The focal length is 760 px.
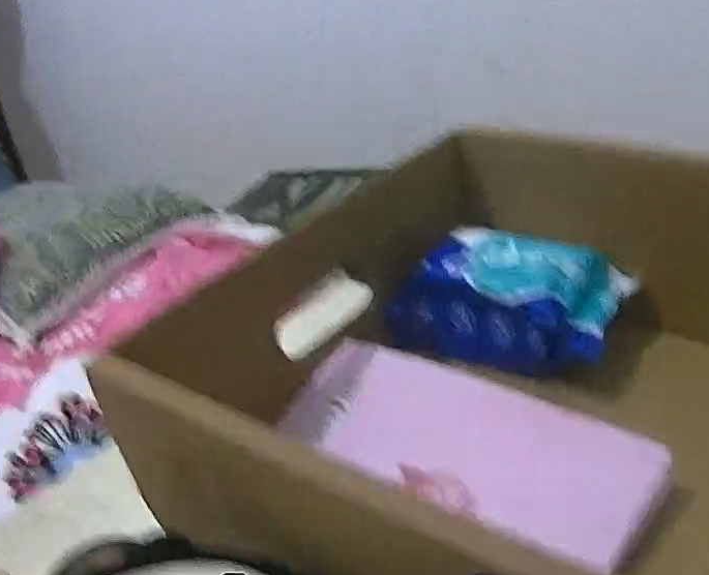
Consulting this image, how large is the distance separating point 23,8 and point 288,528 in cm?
200.1

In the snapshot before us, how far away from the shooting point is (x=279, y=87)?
158.5 centimetres

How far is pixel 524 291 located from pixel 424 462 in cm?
11.2

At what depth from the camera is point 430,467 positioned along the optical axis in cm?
35.4

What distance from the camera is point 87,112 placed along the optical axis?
6.345ft

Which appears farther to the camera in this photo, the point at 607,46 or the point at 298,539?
the point at 607,46

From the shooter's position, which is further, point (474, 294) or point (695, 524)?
point (474, 294)

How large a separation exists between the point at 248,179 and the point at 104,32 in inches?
20.80

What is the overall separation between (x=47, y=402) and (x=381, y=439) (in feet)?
1.069

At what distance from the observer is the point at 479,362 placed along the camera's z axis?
444mm

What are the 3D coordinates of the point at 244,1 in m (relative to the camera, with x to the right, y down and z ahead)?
(-0.223, -0.594, 1.520)

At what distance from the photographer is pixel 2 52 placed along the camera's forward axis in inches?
77.87

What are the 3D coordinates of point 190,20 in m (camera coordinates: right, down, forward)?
(-0.352, -0.593, 1.612)

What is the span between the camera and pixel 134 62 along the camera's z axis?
1761 millimetres

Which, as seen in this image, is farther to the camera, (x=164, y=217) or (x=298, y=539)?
(x=164, y=217)

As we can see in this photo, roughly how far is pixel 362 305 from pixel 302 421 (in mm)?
83

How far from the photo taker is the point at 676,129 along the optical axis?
3.825ft

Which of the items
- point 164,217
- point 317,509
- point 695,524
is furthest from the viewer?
point 164,217

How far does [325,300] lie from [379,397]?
0.219ft

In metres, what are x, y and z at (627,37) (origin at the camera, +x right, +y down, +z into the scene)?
(0.428, -0.410, 1.146)

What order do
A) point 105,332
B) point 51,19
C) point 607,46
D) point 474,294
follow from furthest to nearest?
point 51,19
point 607,46
point 105,332
point 474,294

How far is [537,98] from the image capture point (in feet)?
4.231

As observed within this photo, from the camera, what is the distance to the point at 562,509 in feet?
1.053
